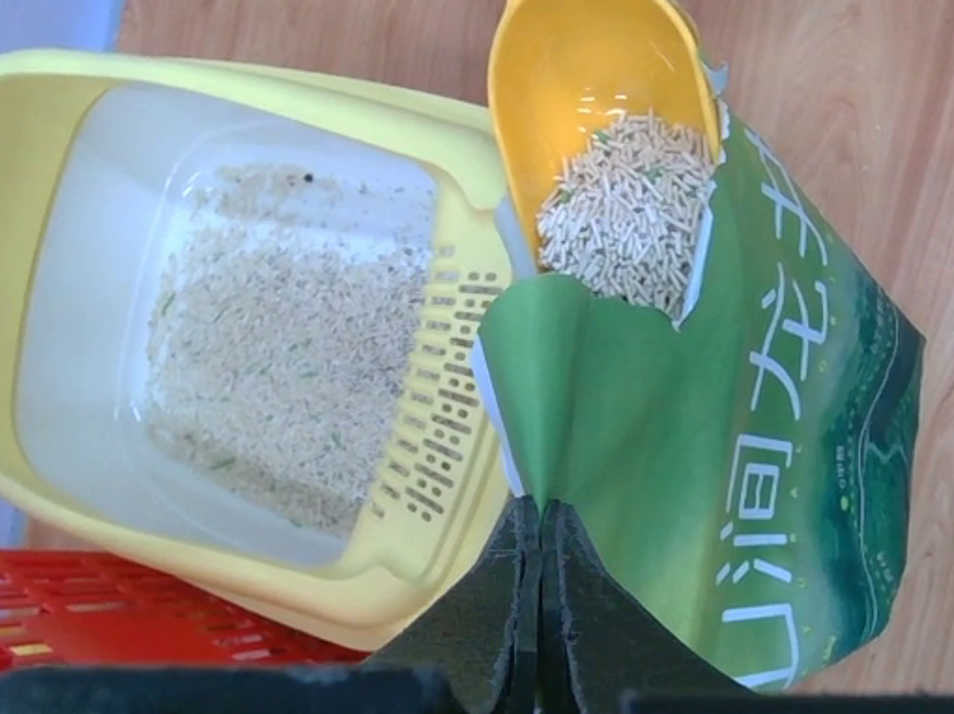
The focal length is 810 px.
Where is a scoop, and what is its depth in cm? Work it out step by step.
Pixel: (592, 47)
Endpoints: (493, 118), (697, 57)
Span in the image = √((697 − 493)² + (118 − 57)²) = 213 px
Real span ≈ 5.6 cm
Distance from the camera = focal length × real span ÷ span in the image = 810 × 5.6 ÷ 213 = 21.3 cm
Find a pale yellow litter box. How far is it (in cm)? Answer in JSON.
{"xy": [96, 126], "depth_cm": 50.3}
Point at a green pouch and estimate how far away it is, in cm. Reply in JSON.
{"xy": [713, 430], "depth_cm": 21.6}
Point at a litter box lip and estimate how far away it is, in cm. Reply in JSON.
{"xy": [361, 604], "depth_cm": 38.7}
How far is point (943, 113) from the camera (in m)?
0.391
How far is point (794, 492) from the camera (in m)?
0.256
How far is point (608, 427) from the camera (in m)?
0.171
